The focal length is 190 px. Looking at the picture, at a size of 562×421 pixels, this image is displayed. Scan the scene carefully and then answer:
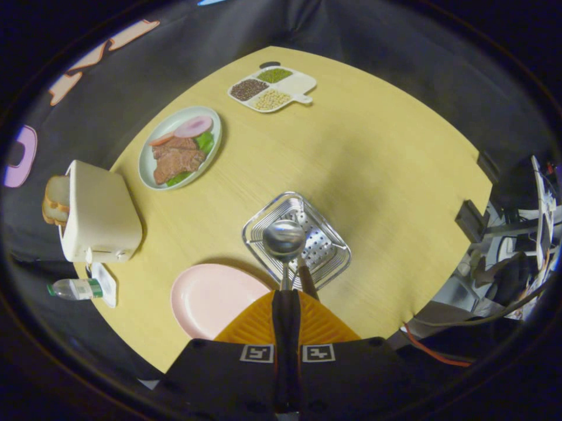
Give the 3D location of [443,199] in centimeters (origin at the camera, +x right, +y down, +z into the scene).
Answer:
(30.1, -2.8, 26.2)

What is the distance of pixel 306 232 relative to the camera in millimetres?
276

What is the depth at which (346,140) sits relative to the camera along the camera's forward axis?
0.31m

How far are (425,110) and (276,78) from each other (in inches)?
14.66

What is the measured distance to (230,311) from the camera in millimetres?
265

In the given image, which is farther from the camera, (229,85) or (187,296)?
(229,85)

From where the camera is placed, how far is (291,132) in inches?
12.74

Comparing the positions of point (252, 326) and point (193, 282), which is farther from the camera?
point (193, 282)

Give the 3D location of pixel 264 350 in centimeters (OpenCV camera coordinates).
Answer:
(-0.8, 6.6, 5.9)

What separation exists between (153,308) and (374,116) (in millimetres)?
648

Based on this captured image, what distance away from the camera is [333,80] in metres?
0.34

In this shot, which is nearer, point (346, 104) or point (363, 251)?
point (363, 251)

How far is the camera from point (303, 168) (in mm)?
306

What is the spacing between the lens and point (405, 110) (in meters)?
0.31

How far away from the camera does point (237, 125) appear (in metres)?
0.34

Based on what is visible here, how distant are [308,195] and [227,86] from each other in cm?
39.2

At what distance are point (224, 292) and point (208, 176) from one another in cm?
22.8

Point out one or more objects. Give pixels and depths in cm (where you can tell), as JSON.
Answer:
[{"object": "brown handle", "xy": [308, 279]}, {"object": "metal spoon", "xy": [284, 239]}, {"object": "pink plate", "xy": [209, 297], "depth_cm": 27.2}, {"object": "square wire cutlery holder", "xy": [328, 254]}, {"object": "cream toaster", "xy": [100, 214]}, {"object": "water bottle", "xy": [77, 290]}]
